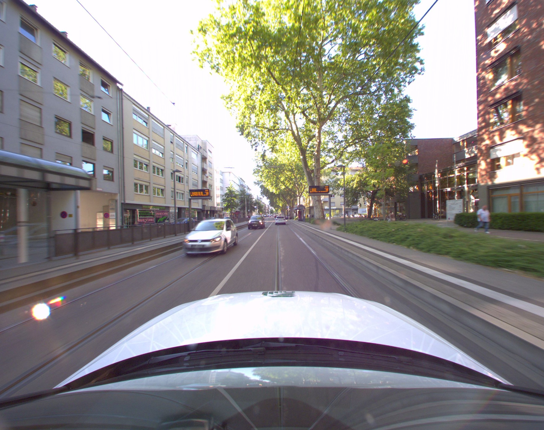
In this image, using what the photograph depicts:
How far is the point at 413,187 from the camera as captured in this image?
32.3 metres

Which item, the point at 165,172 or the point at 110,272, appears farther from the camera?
the point at 165,172

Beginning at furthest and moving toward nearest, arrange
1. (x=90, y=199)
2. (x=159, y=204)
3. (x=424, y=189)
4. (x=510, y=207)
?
(x=424, y=189)
(x=159, y=204)
(x=90, y=199)
(x=510, y=207)

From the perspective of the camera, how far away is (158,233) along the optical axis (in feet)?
40.6

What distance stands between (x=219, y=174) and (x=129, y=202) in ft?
158

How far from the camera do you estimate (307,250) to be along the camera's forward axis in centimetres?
864

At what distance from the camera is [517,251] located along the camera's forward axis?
13.9 feet

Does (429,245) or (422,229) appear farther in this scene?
(422,229)

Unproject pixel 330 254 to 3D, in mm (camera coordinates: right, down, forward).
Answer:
(1997, 1486, 7474)

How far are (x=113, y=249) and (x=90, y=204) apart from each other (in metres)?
17.3

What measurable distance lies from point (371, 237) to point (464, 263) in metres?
5.32

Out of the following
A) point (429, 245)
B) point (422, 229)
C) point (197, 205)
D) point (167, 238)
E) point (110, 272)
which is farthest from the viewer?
point (197, 205)

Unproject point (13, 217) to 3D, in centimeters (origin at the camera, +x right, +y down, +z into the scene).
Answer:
(-2133, 31, 1657)

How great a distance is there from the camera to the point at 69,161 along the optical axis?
16.1m

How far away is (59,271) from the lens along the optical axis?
15.7 ft

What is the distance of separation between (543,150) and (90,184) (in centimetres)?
2320

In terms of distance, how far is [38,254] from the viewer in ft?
31.4

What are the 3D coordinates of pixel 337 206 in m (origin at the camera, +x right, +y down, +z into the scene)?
(21.37, -2.50, 70.68)

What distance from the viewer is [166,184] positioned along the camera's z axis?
29799mm

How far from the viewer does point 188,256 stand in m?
8.13

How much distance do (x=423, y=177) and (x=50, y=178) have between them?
137ft

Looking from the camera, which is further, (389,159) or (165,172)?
(165,172)

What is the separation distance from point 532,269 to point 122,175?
2750cm
